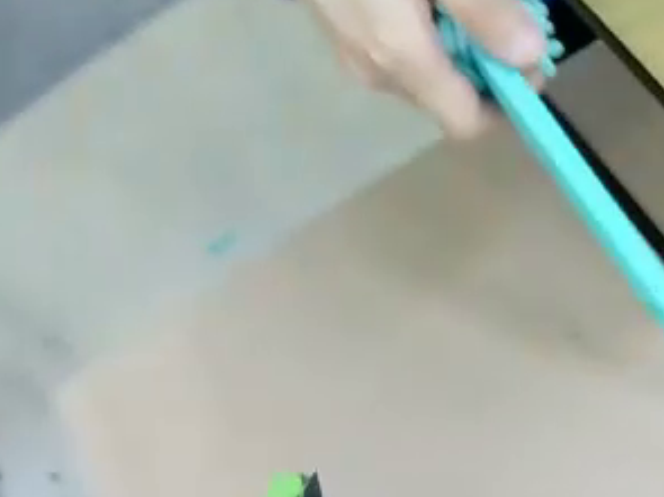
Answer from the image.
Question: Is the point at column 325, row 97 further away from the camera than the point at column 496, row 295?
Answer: yes

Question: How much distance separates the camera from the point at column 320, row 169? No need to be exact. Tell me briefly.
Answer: About 1.6 m from the camera.

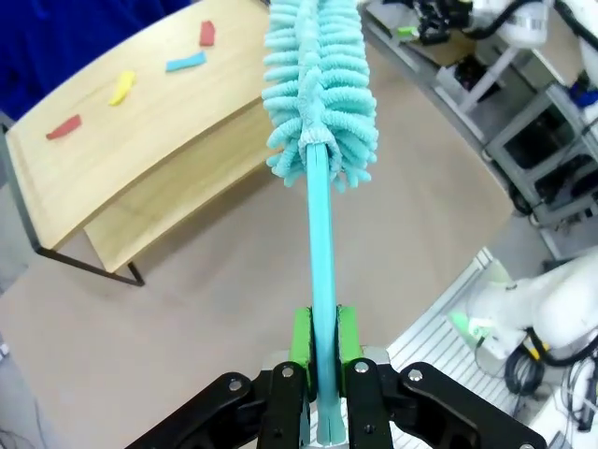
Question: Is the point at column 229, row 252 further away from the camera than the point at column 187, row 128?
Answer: yes

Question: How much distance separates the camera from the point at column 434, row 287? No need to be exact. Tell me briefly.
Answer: About 0.7 m from the camera.

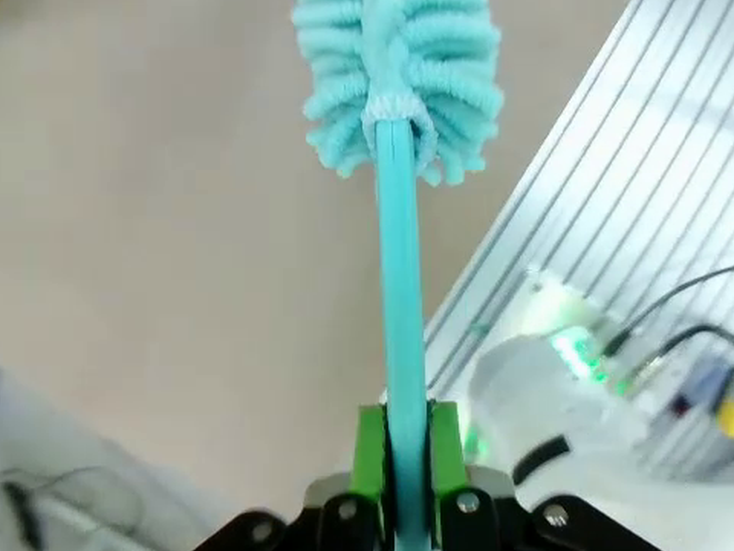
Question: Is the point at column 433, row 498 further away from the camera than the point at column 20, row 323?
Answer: no

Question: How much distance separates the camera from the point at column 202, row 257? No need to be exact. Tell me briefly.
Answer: About 0.4 m from the camera.

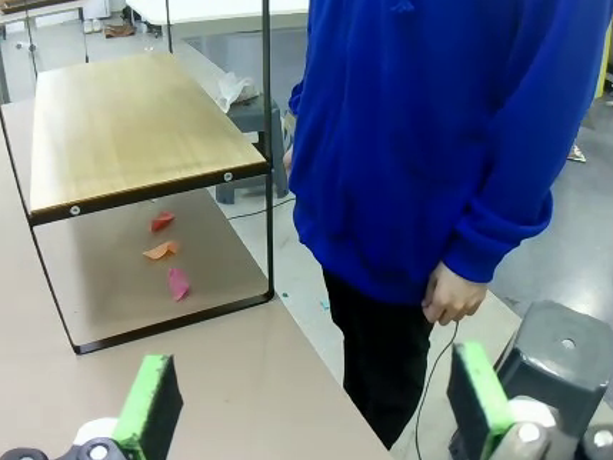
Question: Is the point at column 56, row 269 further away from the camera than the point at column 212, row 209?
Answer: no

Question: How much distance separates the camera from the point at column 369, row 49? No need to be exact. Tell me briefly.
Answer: About 0.5 m from the camera.

